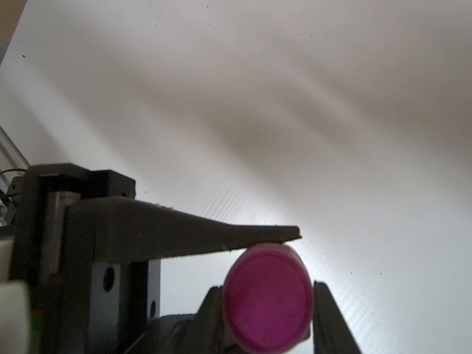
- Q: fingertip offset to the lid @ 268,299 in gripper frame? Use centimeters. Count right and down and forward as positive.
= [0.2, -1.2, -0.6]
